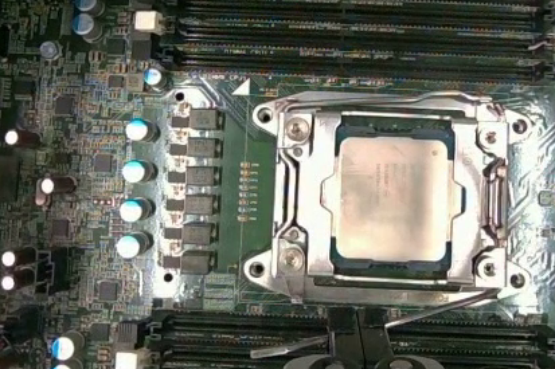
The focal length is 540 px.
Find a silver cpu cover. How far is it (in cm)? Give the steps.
Pixel: (393, 181)
Opposite edges: (276, 194), (506, 200)
Apparent size = sqrt((506 - 276)**2 + (200 - 194)**2) = 230 px
True size ~ 8.2 cm
Depth = focal length * true size / apparent size = 540 * 8.2 / 230 = 19.3 cm
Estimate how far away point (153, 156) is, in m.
0.195
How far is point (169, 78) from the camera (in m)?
0.198
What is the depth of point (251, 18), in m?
0.199
